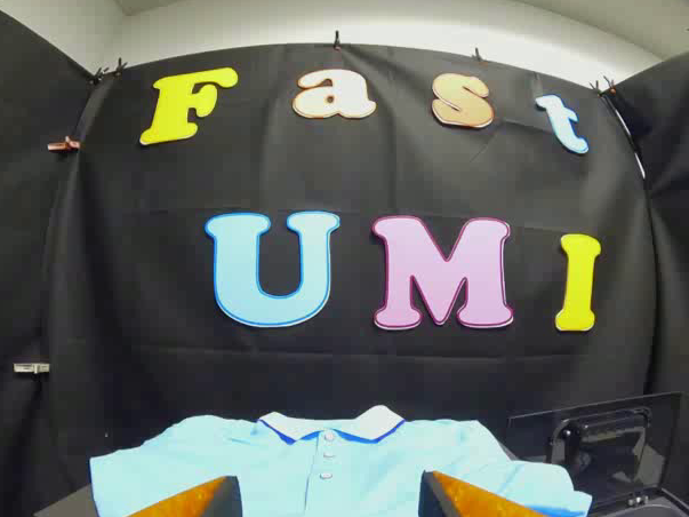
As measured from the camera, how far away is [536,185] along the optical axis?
38.92 inches

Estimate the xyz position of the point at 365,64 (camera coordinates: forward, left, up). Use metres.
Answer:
(1.069, -0.072, 0.735)

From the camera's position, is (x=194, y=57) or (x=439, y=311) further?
(x=194, y=57)

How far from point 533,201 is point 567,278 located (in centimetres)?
26.5

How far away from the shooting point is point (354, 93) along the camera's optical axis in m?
1.03

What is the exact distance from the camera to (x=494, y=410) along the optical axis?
0.83m

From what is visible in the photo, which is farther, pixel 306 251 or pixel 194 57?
pixel 194 57

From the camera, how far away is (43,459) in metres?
0.65

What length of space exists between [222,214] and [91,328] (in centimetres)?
50.5

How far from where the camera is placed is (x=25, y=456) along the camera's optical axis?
601 millimetres

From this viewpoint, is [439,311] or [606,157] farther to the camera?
[606,157]

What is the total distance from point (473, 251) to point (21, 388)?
1.30 m

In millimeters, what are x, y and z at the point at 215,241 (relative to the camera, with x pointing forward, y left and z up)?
(905, 321, 56)

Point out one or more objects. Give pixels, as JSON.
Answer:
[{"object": "light blue polo shirt", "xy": [323, 491]}]

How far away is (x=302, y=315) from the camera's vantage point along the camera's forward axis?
0.88 m

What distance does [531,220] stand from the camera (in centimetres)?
96.2

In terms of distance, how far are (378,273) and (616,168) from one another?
3.213 ft

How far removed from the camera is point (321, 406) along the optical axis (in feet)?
2.70
